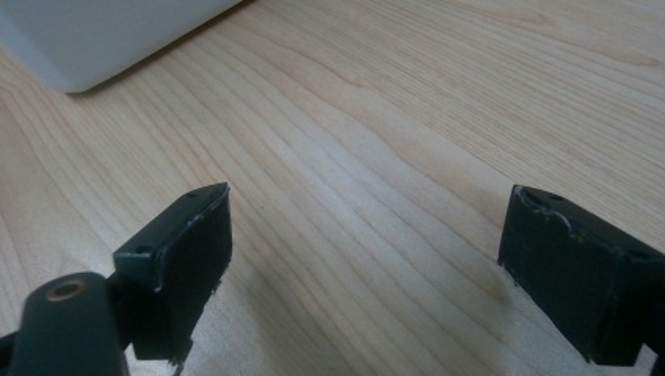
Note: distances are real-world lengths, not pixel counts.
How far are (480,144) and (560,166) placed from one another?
29 mm

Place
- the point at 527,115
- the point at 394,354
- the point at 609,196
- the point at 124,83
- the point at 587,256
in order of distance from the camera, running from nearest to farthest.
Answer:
the point at 587,256 → the point at 394,354 → the point at 609,196 → the point at 527,115 → the point at 124,83

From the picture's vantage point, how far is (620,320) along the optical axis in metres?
0.061

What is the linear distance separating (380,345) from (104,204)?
0.110 metres

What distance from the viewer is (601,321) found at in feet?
0.207

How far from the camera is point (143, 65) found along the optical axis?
16.7 centimetres

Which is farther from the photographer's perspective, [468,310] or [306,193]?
[306,193]

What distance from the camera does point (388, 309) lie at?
0.333 ft

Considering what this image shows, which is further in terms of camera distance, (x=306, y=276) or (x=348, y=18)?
(x=348, y=18)

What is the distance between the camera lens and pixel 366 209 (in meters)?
0.119

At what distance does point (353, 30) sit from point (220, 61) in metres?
0.068

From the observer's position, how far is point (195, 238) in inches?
2.86

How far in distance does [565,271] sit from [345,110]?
0.098 metres

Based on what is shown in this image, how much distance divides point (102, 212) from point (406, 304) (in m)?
0.112

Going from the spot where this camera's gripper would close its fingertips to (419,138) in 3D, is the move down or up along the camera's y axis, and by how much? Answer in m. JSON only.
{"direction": "up", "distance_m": 0.026}

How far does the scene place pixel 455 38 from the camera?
0.537ft

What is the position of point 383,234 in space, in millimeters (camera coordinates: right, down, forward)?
(17, 16, 114)

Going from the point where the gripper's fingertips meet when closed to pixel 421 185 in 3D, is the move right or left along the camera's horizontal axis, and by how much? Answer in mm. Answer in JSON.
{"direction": "right", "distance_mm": 23}

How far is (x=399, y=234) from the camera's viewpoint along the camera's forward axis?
0.372 ft

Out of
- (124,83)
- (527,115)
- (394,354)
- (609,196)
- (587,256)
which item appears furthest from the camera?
(124,83)

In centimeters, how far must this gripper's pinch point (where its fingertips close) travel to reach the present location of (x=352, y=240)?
1.1

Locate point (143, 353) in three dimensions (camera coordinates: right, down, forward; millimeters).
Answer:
(-36, 32, 65)

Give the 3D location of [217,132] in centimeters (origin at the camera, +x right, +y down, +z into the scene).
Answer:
(-4.8, -2.3, 14.2)

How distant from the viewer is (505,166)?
12.5 centimetres

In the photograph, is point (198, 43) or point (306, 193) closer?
point (306, 193)

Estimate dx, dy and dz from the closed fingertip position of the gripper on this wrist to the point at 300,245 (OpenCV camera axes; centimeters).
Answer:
(-1.9, 1.3, 0.1)

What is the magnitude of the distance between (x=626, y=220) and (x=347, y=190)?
0.305 ft
